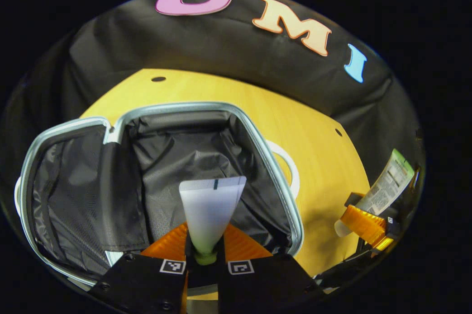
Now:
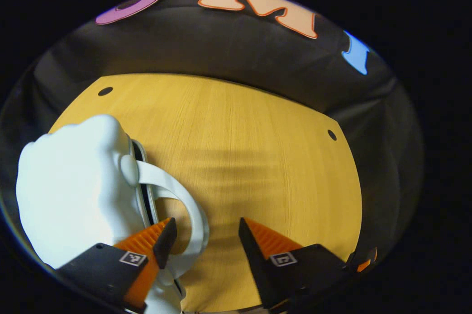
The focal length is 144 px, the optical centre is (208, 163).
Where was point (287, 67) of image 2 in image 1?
[305, 79]
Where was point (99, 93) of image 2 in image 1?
[152, 80]
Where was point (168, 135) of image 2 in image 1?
hidden
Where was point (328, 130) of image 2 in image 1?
[335, 129]
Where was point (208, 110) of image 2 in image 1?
[255, 106]
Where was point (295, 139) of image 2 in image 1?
[315, 133]
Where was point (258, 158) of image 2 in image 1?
[297, 141]
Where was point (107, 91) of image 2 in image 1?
[160, 80]
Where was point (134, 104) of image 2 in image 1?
[193, 93]
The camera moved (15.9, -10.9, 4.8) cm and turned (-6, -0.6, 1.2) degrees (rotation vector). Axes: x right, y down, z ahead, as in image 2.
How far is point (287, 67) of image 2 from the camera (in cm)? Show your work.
Match in image 1: (305, 79)
Lens distortion: too large to triangulate
Depth: about 31.4 cm
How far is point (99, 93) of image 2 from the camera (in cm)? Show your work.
Match in image 1: (152, 80)
Lens distortion: too large to triangulate
Depth: about 34.2 cm
